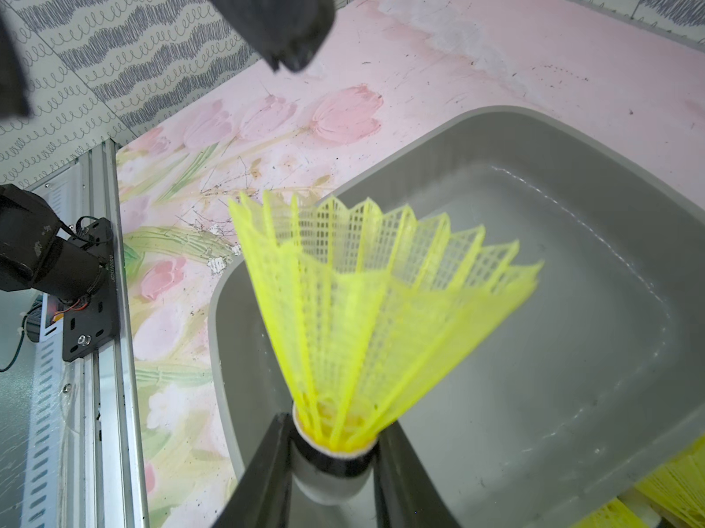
point column 142, row 59 farther than point column 108, row 261 by:
9.4 centimeters
deeper object, point column 75, row 288 vs point column 75, row 120:
Point column 75, row 120
range to point column 185, row 401:
29.0 centimeters
larger camera distance point column 97, row 29 or point column 102, row 323:
Point column 97, row 29
3D dist point column 108, row 261 to point column 97, row 29:
34.7 centimeters
measured distance point column 102, row 323 to point column 75, row 288:
5.6 centimeters
distance between point column 185, row 401 and point column 142, row 59:
53.3 centimeters
